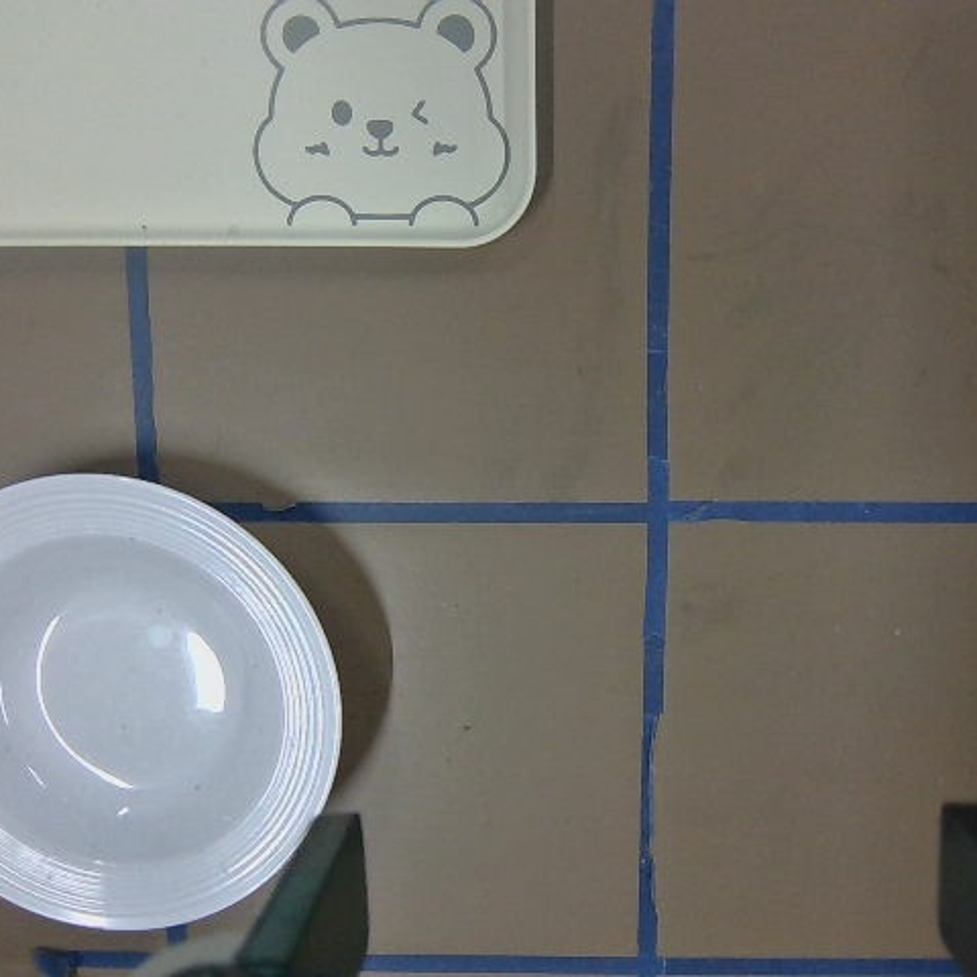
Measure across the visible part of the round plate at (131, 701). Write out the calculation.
Physical size ≈ 22.2 cm
Edge pixels: (130, 479), (130, 929)
Apparent size = 929 - 479 = 450 px
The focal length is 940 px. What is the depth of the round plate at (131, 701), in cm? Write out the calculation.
Depth = focal length * physical size / apparent size = 940 * 22.2 / 450 = 46.4 cm
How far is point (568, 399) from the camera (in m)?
0.45
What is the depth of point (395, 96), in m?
0.42
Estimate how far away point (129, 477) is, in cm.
45.4
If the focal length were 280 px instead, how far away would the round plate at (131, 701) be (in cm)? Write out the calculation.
Depth = focal length * physical size / apparent size = 280 * 22.2 / 450 = 13.8 cm
